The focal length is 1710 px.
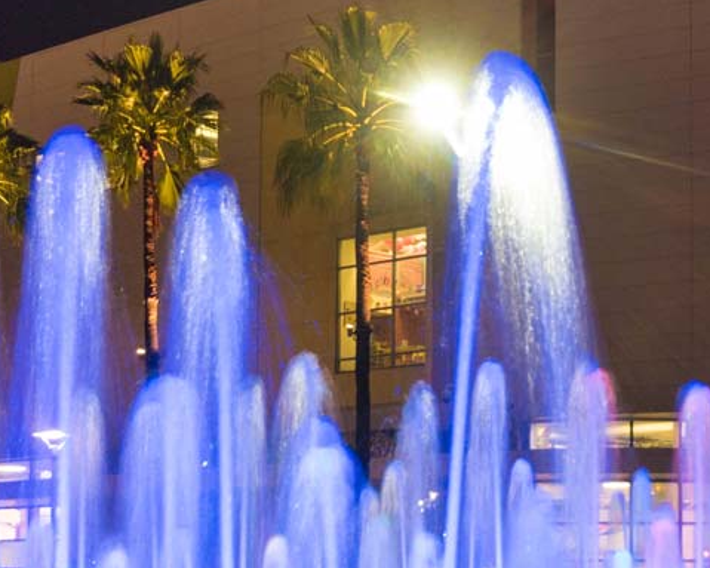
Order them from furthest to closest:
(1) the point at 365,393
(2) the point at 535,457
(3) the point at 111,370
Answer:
(3) the point at 111,370, (2) the point at 535,457, (1) the point at 365,393

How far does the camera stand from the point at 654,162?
46.3m

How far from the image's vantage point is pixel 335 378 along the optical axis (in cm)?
5367

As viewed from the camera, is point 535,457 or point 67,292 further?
point 535,457

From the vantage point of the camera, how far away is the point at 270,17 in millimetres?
54974

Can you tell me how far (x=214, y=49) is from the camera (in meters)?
56.9

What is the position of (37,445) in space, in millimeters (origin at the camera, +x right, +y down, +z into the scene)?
(-7500, 3834, 40648)

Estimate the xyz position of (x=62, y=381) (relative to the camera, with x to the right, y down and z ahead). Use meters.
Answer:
(-1.55, 0.52, 9.14)

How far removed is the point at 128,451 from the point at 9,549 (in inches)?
1422

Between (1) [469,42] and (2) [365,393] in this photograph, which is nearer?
(2) [365,393]

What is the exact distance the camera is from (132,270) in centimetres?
6104

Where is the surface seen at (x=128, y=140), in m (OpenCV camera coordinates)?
(-5.63, -3.56, 43.17)

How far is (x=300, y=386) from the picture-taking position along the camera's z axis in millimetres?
48168

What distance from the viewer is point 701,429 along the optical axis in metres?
46.0

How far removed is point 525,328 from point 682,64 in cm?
868

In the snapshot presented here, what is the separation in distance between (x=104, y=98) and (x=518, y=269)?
58.5 ft

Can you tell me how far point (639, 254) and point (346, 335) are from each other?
10.6 meters

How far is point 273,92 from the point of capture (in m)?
44.0

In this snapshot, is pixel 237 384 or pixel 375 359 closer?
pixel 237 384

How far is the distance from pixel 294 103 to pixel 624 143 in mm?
9791

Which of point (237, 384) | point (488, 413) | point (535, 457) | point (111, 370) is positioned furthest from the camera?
point (111, 370)

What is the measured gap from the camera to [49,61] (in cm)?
6274

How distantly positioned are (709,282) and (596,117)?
19.0ft
